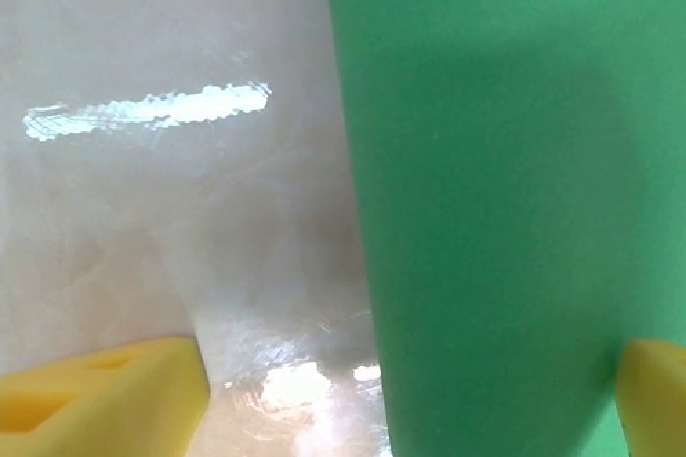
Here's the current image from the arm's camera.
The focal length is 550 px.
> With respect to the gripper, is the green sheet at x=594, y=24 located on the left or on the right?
right
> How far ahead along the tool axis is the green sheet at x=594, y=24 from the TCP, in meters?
approx. 0.013 m
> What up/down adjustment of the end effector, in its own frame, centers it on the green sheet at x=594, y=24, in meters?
0.055 m up
